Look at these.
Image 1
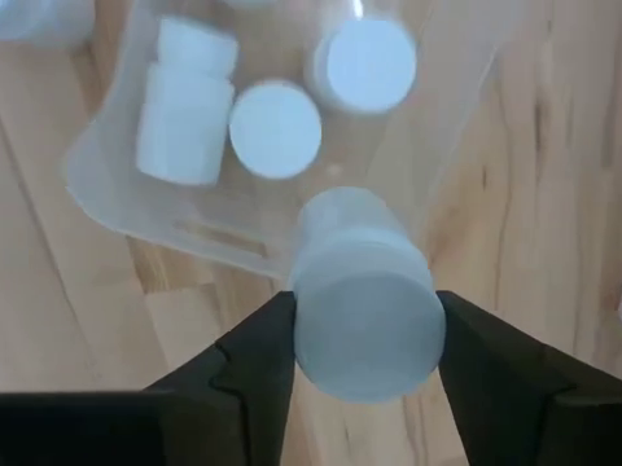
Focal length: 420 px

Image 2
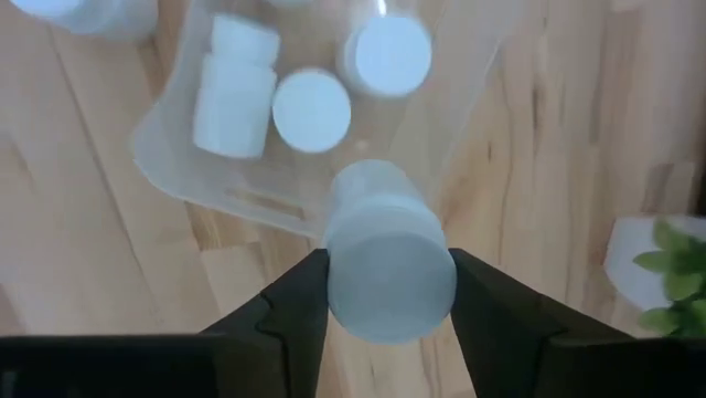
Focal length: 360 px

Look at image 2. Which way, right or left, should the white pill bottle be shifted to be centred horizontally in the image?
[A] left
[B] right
[B] right
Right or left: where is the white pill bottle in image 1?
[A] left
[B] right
[A] left
